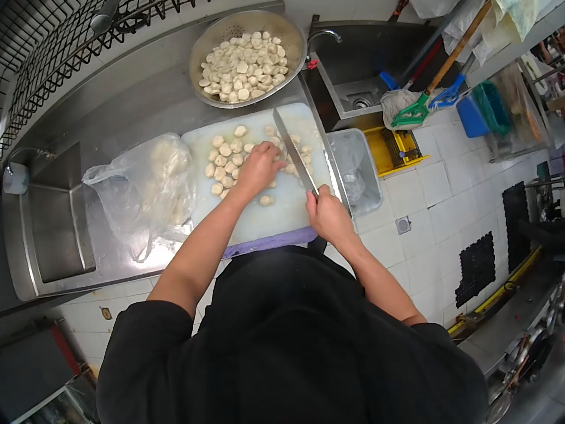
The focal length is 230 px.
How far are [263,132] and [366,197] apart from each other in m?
0.660

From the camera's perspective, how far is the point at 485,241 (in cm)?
146.5

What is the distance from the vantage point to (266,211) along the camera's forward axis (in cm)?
59.8

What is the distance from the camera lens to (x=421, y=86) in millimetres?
979

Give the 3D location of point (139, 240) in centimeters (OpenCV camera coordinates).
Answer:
(-39.0, 8.2, 54.3)

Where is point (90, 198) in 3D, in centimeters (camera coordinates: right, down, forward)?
(-67.7, -3.8, 60.4)

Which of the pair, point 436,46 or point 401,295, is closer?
point 401,295

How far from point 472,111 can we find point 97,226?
2.506m

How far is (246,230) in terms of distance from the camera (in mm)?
601

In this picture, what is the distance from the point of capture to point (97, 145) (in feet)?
2.003

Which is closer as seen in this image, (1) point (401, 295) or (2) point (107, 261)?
(1) point (401, 295)

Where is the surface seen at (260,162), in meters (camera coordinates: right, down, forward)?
(-0.050, -0.110, 0.506)

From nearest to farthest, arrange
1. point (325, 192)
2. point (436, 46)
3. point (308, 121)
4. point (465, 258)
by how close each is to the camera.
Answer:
point (325, 192) < point (308, 121) < point (436, 46) < point (465, 258)

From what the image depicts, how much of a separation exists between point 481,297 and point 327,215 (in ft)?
7.491

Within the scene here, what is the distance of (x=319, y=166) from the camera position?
1.997 feet

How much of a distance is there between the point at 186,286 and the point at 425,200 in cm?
169.1

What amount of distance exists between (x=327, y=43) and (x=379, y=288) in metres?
0.922

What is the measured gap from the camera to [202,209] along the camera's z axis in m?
0.605

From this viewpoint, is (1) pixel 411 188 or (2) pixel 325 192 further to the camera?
(1) pixel 411 188

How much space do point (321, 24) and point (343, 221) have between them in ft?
2.366

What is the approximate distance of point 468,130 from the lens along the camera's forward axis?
146.3cm

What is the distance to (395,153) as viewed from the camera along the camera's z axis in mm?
1146

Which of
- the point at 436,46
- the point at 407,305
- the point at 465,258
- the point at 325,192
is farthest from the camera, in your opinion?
the point at 465,258
